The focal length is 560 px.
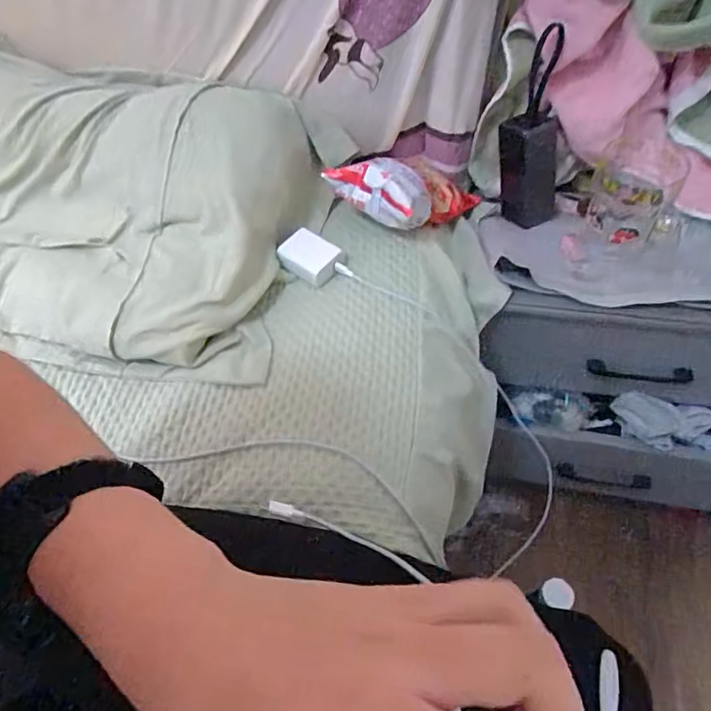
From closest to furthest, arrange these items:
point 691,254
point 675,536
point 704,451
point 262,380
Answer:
point 262,380
point 691,254
point 704,451
point 675,536

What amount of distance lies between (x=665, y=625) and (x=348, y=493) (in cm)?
72.4

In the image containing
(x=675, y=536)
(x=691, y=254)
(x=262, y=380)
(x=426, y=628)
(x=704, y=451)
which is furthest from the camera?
(x=675, y=536)

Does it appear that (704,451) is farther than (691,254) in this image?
Yes

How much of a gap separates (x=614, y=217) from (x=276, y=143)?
0.414 m

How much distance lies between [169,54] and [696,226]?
2.207ft

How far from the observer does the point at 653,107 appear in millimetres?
684

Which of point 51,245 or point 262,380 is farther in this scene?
point 51,245

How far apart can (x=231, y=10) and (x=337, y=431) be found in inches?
19.43

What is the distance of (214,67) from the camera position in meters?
0.686

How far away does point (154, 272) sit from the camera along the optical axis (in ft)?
1.986

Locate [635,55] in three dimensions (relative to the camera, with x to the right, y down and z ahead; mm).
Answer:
(333, -357, 649)

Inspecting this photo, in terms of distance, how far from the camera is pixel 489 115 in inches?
27.73

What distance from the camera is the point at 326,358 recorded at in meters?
0.593

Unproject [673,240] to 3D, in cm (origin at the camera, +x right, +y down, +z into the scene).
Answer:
(37.8, -13.6, 65.2)

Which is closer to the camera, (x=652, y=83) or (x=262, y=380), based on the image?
(x=262, y=380)

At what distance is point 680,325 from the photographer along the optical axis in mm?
647

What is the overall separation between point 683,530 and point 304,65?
3.047ft

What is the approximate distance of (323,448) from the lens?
0.526m

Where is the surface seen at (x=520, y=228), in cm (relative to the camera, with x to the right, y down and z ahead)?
(21.4, -16.5, 72.0)

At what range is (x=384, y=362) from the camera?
59.1 cm

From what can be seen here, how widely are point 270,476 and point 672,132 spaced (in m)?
0.650

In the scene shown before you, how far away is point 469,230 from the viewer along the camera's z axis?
694mm
